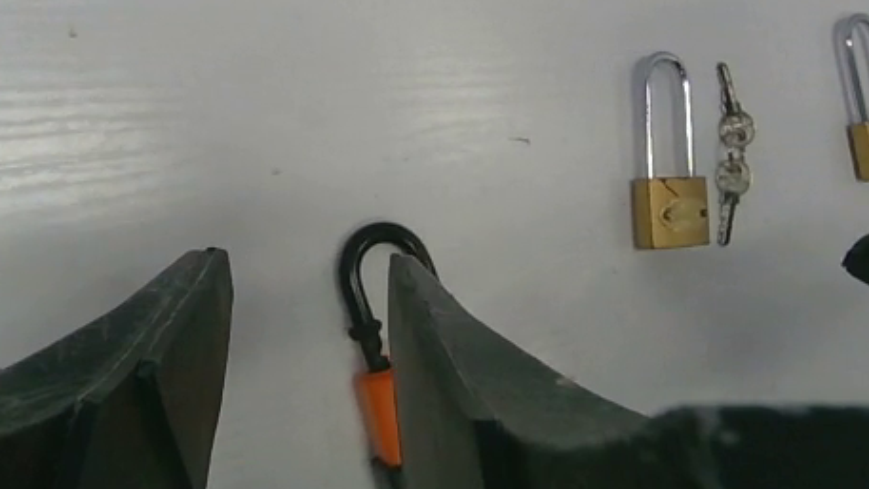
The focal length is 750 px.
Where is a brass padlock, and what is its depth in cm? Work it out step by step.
Position in the image: (670, 204)
Opposite edges: (661, 53), (672, 247)
Span in pixels = √((672 − 661)² + (247 − 53)²) = 194 px
Actual span ≈ 7.5 cm
Distance = focal length × actual span ÷ span in pixels = 750 × 7.5 ÷ 194 = 29.0 cm
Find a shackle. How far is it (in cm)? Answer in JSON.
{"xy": [660, 59], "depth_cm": 28.4}
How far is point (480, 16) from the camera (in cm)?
25.7
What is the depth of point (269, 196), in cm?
22.5
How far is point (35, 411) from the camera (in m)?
0.070
